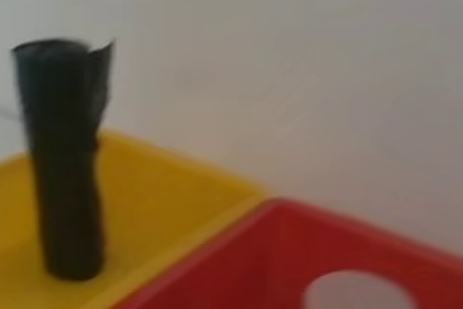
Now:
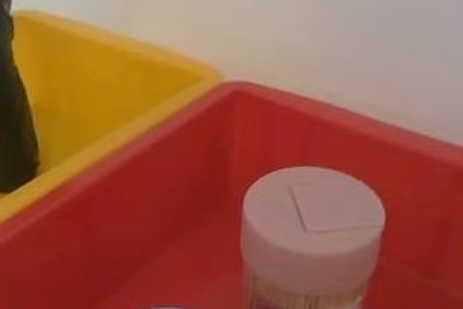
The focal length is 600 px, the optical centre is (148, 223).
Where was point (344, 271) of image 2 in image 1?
out of view
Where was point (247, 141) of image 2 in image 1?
[288, 247]
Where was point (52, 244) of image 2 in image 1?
out of view
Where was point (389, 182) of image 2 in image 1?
[408, 284]
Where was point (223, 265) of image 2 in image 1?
out of view
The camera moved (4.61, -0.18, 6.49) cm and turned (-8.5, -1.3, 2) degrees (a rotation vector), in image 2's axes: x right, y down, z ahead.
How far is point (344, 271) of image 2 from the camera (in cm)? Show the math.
Same point in image 1: out of view, so can't triangulate
Depth by eye ~ 20.0 cm
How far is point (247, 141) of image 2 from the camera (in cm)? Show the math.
Same point in image 1: (288, 247)
Lens distortion: small
With the camera's turn undone = (288, 247) rotated by (8.5, 1.3, -2) degrees = (302, 152)
Disparity in x = 302 - 247 = 55 px
Pixels from centre = 302 - 148 = 154 px
Depth = (focal length * move right - pixels from centre * move ahead) / disparity = (600 * 4.61 - 154 * 6.49) / 55 = (2766 - 999.46) / 55 = 1766.54 / 55 = 32.1 cm
